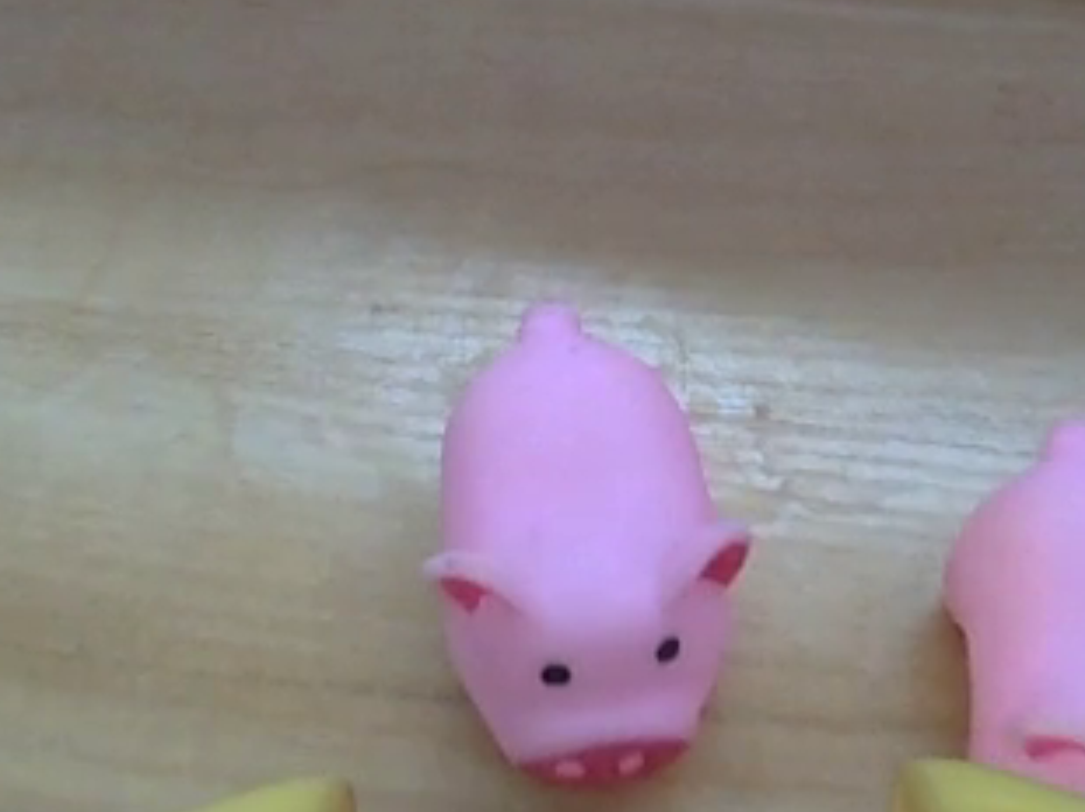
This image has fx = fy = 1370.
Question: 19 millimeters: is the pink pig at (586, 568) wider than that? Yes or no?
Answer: yes

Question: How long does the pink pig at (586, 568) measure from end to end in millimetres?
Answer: 46 millimeters

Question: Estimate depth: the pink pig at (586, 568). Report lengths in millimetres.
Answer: 134 millimeters

